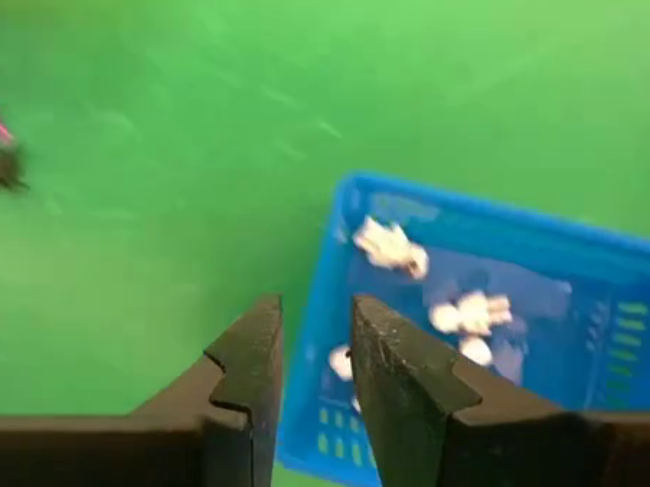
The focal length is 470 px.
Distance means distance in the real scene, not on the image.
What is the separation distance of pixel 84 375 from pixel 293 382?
12.4cm

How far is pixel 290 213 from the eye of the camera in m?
0.233

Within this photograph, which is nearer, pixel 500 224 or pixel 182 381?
pixel 182 381

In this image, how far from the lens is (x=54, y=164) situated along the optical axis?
0.231 metres

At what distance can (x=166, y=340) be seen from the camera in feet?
0.749

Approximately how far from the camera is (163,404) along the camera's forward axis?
58 millimetres

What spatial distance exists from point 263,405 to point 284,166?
0.178 meters

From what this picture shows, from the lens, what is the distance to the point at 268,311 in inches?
3.66

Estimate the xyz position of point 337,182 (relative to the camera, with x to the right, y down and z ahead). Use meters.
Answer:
(0.006, -0.030, 0.235)

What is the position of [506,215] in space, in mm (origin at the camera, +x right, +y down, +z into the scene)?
(65, -10, 175)

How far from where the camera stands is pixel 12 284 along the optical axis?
0.747 ft

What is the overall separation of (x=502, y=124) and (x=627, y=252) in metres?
0.087

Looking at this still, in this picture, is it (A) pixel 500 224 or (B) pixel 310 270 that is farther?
(B) pixel 310 270

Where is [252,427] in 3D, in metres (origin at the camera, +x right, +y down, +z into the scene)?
(-0.009, 0.024, 0.060)

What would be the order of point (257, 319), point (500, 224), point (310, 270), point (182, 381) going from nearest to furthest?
point (182, 381), point (257, 319), point (500, 224), point (310, 270)

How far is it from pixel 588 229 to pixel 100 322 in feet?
0.719

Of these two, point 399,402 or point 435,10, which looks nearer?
point 399,402

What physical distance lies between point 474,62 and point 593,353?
150 mm

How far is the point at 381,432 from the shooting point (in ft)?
0.278

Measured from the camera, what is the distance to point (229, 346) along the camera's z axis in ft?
0.250

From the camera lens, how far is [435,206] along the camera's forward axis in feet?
0.599

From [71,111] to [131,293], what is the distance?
10.1 cm

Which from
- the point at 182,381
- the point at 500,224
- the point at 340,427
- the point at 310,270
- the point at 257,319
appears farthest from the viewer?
the point at 310,270
